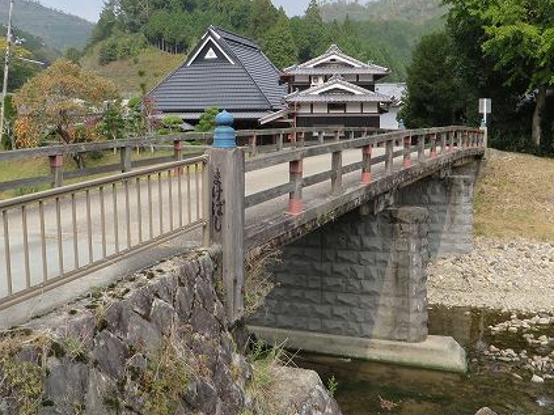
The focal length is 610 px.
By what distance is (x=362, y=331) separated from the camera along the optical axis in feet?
45.8

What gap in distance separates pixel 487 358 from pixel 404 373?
2.14 meters

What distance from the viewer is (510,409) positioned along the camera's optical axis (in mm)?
11658

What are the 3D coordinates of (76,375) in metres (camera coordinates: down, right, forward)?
(1.10, -1.32, 3.99)

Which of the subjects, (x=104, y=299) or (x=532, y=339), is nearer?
(x=104, y=299)

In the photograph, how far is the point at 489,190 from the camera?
2501cm

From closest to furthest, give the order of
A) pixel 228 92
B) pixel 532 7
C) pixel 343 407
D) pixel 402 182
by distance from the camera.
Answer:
pixel 343 407, pixel 402 182, pixel 532 7, pixel 228 92

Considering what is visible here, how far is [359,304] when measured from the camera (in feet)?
45.6

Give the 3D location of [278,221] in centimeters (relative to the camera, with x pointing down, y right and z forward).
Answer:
(18, 1, 793)

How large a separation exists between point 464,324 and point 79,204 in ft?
35.0

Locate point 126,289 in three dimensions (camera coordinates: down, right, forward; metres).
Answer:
(0.67, -1.23, 4.91)

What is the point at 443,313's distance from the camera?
1719 centimetres

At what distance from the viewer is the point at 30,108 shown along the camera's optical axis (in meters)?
22.0

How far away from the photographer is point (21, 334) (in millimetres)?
3881

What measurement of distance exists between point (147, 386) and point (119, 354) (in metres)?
0.35

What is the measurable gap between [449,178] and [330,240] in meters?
8.91

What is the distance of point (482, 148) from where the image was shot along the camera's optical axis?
24.9 meters

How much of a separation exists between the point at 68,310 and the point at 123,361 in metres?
0.56

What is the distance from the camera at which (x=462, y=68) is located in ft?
104

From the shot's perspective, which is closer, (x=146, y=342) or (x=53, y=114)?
(x=146, y=342)

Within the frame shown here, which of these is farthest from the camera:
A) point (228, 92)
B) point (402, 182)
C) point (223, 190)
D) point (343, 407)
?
point (228, 92)

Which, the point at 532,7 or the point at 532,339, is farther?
the point at 532,7

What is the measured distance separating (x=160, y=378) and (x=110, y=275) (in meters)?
1.03
